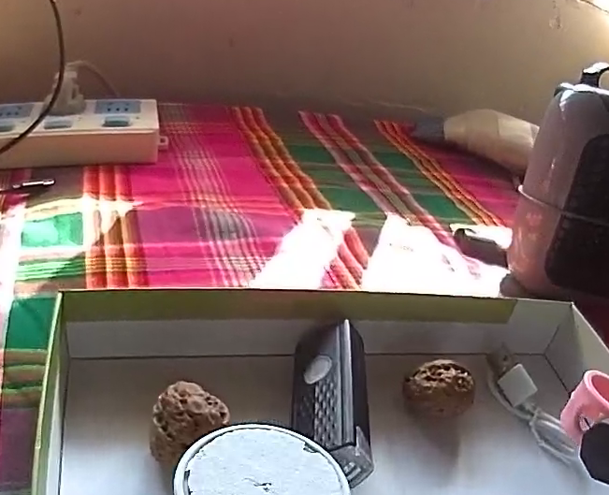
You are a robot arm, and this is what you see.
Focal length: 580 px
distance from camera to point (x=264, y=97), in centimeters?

That's 56.3 cm.

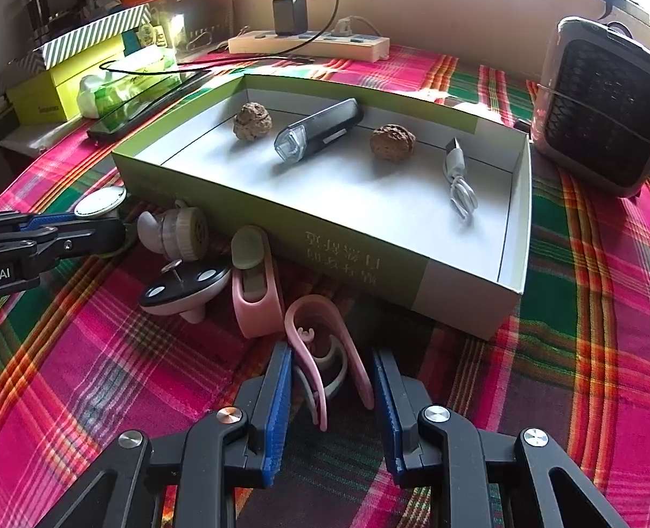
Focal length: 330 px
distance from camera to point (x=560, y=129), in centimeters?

That's 19.8 cm.

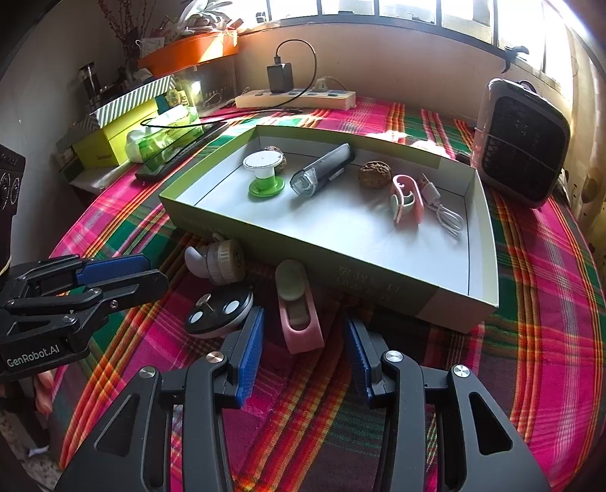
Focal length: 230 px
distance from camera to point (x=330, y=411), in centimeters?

That's 9.7 cm.

